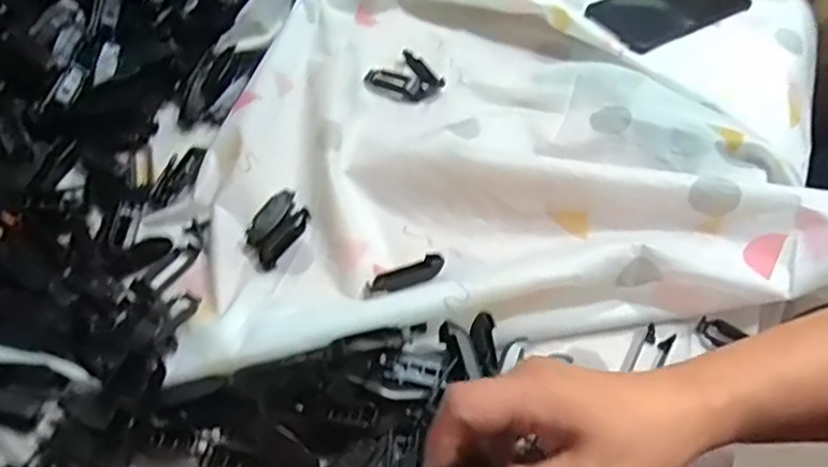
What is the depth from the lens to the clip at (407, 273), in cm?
44.6
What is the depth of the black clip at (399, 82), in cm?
56.3
